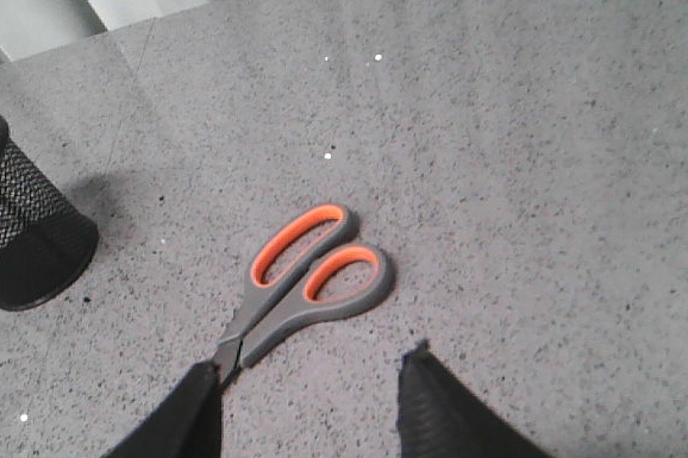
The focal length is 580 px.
> Is the scissors at pixel 302,283 less than 12 centimetres from the gripper's fingertips?
[A] No
[B] Yes
[A] No
